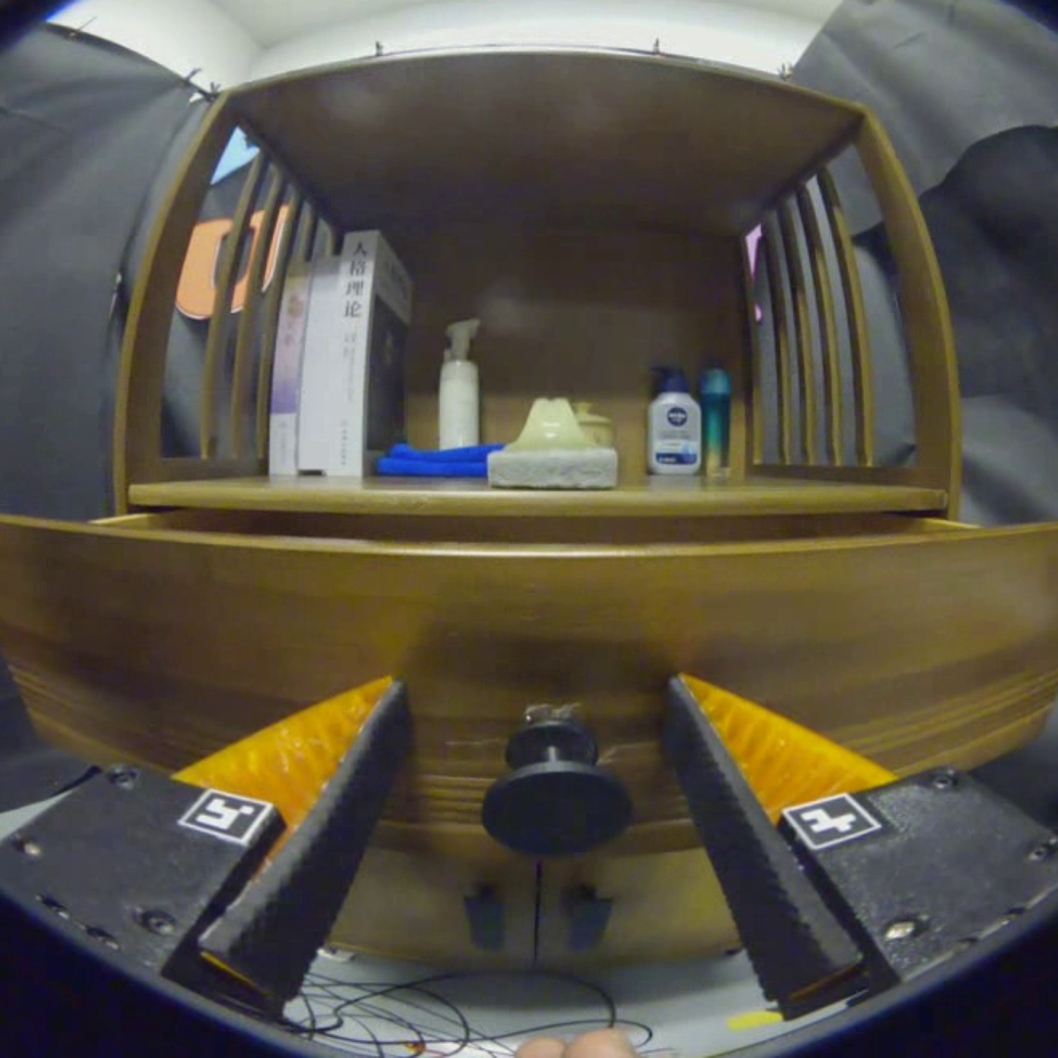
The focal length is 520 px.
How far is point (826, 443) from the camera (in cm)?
43.6
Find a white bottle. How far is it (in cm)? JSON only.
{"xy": [459, 373], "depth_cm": 55.0}
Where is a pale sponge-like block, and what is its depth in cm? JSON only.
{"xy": [538, 466], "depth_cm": 27.1}
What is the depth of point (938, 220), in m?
0.614
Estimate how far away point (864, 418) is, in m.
0.371
